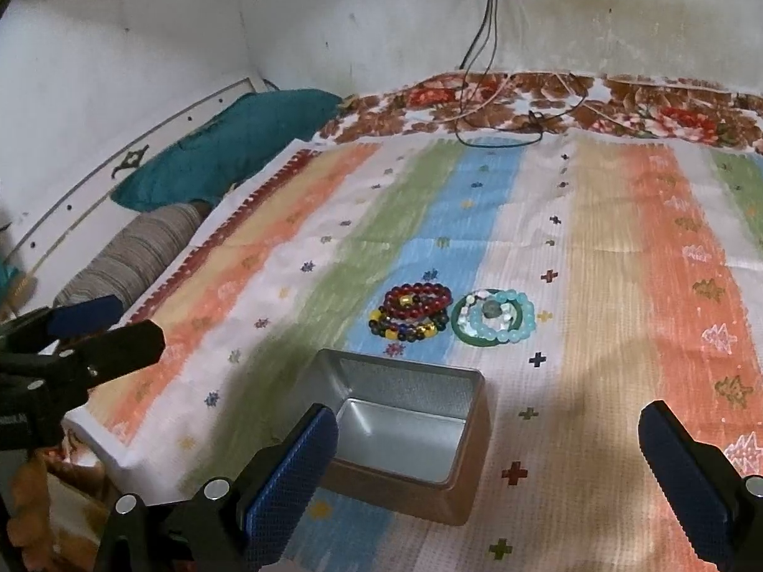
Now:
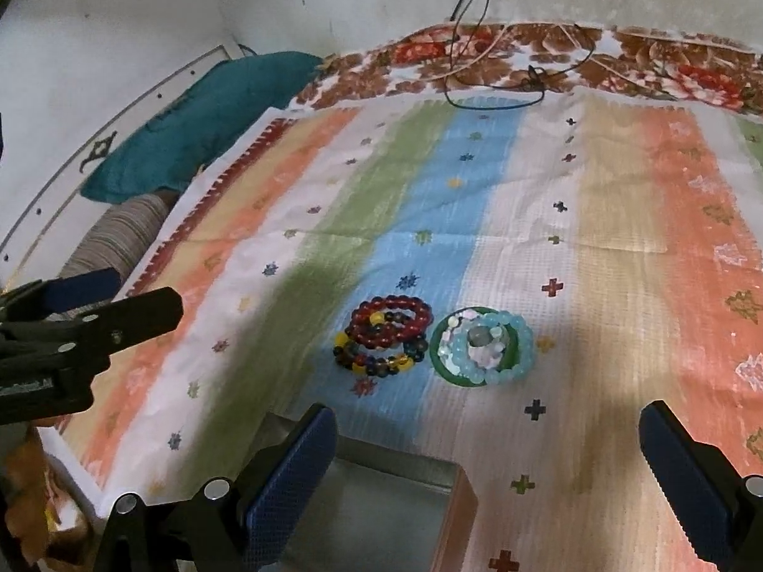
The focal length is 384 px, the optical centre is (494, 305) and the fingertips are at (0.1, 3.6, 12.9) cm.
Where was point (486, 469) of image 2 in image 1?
[499, 404]
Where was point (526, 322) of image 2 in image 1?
[529, 299]
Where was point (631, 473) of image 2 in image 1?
[618, 407]
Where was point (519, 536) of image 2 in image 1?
[527, 454]
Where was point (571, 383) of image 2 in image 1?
[565, 343]
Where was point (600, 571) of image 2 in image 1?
[596, 483]
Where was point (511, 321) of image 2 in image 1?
[517, 297]
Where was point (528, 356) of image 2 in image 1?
[531, 322]
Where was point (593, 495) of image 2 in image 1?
[586, 422]
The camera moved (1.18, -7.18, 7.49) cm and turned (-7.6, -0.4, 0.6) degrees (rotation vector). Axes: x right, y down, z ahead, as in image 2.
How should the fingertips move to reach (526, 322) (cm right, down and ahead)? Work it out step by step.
Same point in image 1: (529, 299)
Lens distortion: small
With the camera's turn undone = (529, 299) rotated by (7.6, 0.4, -0.6) degrees = (532, 247)
Shift in y = 247 - 322 = -75 px
Pixels from centre = 247 - 305 = -58 px
Depth = (focal length * move down - pixels from centre * move ahead) / shift = (384 * (-7.18) - (-58) * 7.49) / (-75) = (-2757.12 - (-434.42)) / (-75) = -2322.7 / (-75) = 31.0 cm
Right of the camera = (x - centre x) * depth / focal length = (526 - 494) * 31.0 / 384 = 2.6 cm
Down from the camera = (y - centre y) * depth / focal length = (322 - 305) * 31.0 / 384 = 1.4 cm
From the fingertips = (right, down, depth) - fingertips = (2.6, 1.4, 31.0) - (0.1, 3.6, 12.9) = (2.5, -2.2, 18.1) cm
Between the fingers? no
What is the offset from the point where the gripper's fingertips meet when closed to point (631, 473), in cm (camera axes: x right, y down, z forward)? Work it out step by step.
Same point in image 1: (618, 407)
Lens distortion: too large to triangulate
Depth ≈ 23.0 cm
Right of the camera ≈ 9.3 cm
Down from the camera ≈ 11.4 cm
From the fingertips = (right, down, depth) - fingertips = (9.3, 11.4, 23.0) - (0.1, 3.6, 12.9) = (9.2, 7.8, 10.1) cm
Between the fingers? no
